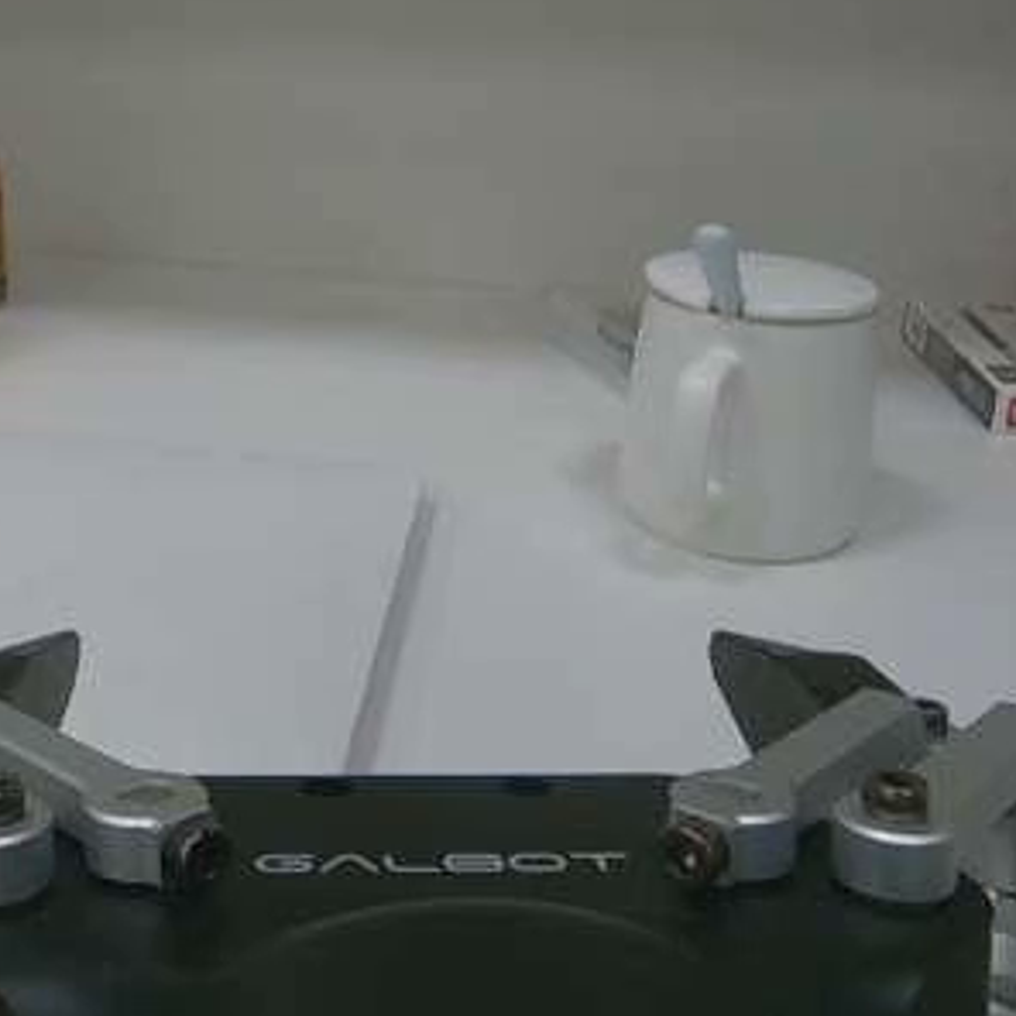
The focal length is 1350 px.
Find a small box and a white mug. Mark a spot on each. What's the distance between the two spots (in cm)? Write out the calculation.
Small box: pixel (1014, 372), depth ≈ 62.3 cm
White mug: pixel (746, 458), depth ≈ 47.3 cm
Offset across the image ≈ 17.3 cm
Depth offset = 62.3 - 47.3 = 15.0 cm
Straight-line distance = sqrt(offset across the image^2 + depth offset^2) = sqrt(17.3^2 + 15.0^2) = 22.9 cm
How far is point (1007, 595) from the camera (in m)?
0.465
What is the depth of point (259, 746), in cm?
35.4
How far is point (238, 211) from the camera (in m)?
0.836
